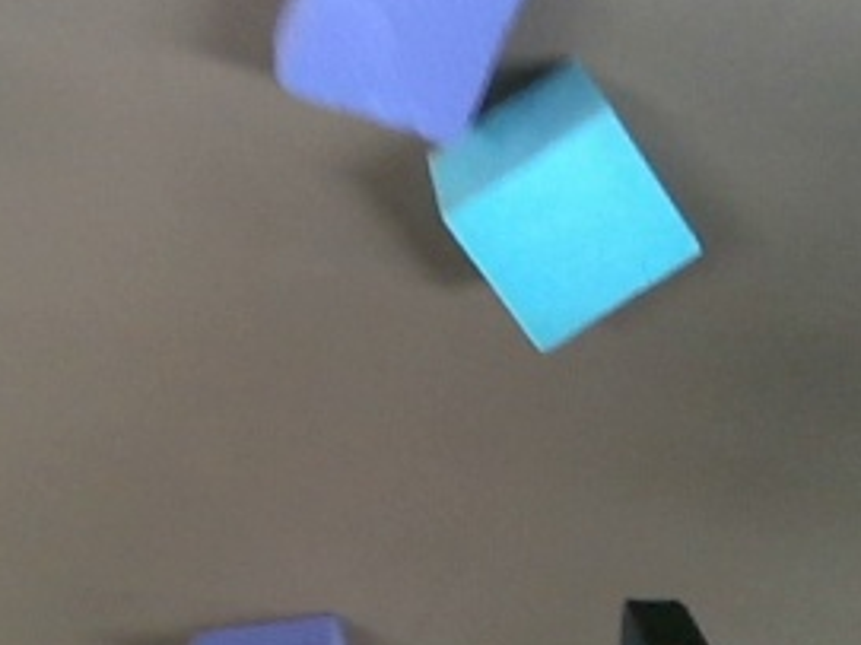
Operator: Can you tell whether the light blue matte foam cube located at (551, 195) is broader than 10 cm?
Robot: No
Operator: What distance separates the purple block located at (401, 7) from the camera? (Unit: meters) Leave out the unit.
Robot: 0.358
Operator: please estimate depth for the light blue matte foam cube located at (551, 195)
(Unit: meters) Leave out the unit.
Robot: 0.383
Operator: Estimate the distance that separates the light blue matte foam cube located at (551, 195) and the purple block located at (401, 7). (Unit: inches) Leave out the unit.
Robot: 3.0
